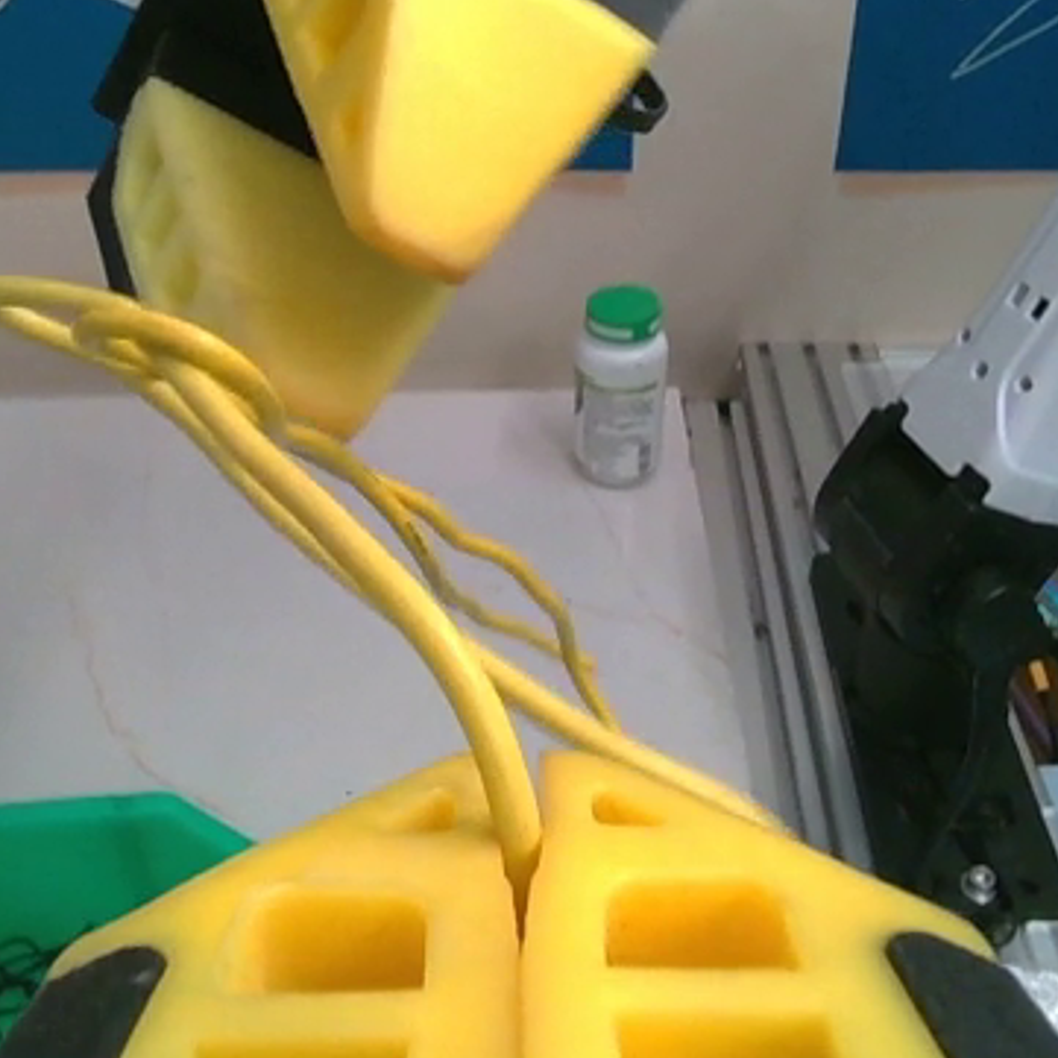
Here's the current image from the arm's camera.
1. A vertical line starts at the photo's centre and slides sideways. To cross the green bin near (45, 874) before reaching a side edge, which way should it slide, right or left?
left
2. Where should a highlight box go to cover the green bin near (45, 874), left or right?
left
